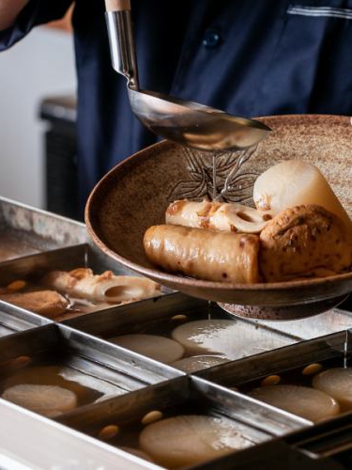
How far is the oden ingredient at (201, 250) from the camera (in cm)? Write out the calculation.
Endpoints: (143, 247), (258, 261)
Actual span: about 6.5 cm
Apparent span = sqrt((258 - 143)^2 + (261 - 247)^2) = 116 px
Focal length: about 2090 px
Depth = focal length * actual span / apparent span = 2090 * 6.5 / 116 = 117.1 cm
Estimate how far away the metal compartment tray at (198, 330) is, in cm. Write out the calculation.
Endpoints: (65, 321), (299, 340)
Actual span: about 14.5 cm
Apparent span = sqrt((299 - 65)^2 + (340 - 321)^2) = 235 px
Depth = focal length * actual span / apparent span = 2090 * 14.5 / 235 = 129.0 cm
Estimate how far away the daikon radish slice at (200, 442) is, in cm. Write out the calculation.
Endpoints: (143, 451), (235, 428)
Actual span: about 5.2 cm
Apparent span = sqrt((235 - 143)^2 + (451 - 428)^2) = 95 px
Depth = focal length * actual span / apparent span = 2090 * 5.2 / 95 = 114.4 cm
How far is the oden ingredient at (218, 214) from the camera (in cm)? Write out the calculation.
Endpoints: (166, 209), (268, 220)
Actual span: about 6.0 cm
Apparent span = sqrt((268 - 166)^2 + (220 - 209)^2) = 103 px
Depth = focal length * actual span / apparent span = 2090 * 6.0 / 103 = 121.7 cm
